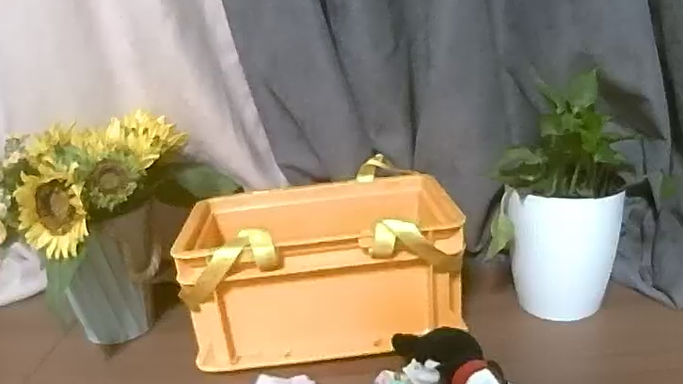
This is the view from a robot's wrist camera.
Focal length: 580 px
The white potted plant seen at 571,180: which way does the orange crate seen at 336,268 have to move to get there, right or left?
Right.
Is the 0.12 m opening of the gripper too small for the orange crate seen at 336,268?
Yep.
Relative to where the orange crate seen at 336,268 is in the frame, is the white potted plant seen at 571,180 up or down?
Up.
